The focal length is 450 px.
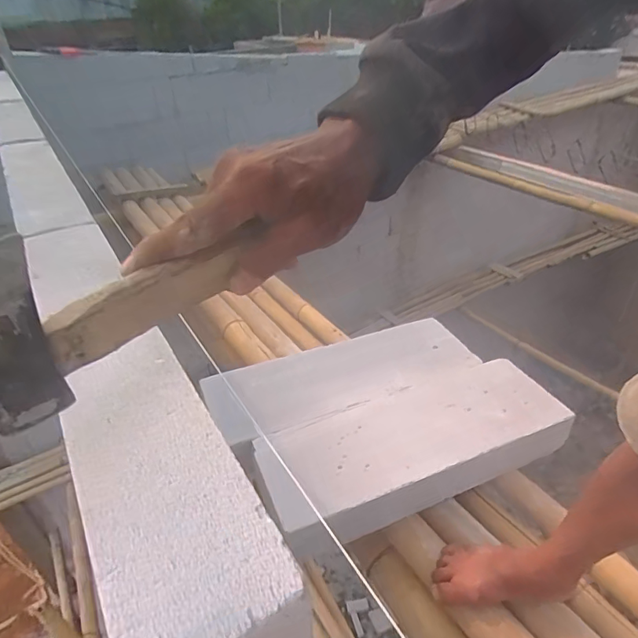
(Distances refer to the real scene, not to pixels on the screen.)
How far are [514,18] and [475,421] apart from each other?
2.312ft

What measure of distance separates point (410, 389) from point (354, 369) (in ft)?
0.411

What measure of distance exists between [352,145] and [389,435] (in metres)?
0.653

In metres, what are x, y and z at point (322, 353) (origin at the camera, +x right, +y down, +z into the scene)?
(0.008, 0.077, 1.010)

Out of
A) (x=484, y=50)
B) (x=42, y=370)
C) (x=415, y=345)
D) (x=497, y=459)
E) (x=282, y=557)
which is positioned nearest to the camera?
(x=42, y=370)

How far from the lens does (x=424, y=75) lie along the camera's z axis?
0.272 m

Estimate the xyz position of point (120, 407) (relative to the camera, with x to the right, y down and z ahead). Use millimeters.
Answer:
(-155, 69, 352)

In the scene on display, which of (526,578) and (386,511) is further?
(386,511)

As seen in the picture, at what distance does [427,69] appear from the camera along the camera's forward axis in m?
0.272

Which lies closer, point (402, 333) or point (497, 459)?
point (497, 459)

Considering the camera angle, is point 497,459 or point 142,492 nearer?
point 142,492

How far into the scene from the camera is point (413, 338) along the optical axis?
3.500 feet

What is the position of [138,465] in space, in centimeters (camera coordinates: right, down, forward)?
(-12.2, 10.0, 30.8)

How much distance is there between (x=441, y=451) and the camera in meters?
0.789

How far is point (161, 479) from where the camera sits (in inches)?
11.69

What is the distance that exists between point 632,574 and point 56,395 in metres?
0.913

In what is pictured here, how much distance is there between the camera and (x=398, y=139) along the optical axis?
278mm

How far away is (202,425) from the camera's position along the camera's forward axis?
33.5cm

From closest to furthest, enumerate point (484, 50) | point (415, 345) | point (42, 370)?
point (42, 370) → point (484, 50) → point (415, 345)

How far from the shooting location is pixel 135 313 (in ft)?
0.787

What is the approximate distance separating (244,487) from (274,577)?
6.1 centimetres

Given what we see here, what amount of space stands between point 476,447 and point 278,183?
69.5 centimetres

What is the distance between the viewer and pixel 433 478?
76.1cm
